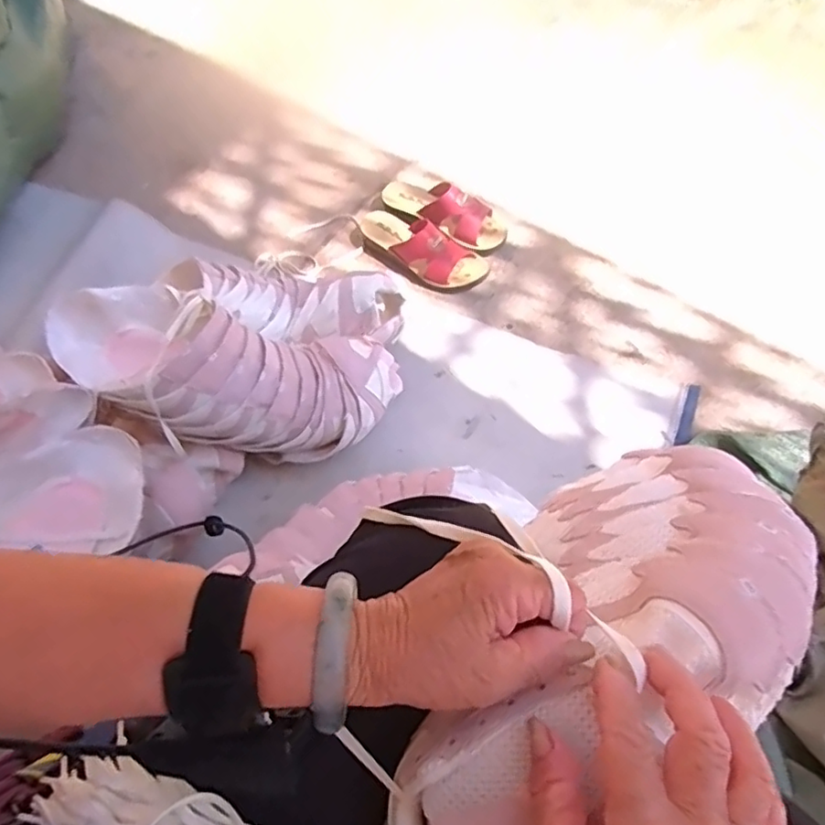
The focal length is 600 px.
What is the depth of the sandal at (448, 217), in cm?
102.6
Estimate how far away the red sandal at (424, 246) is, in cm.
98.8
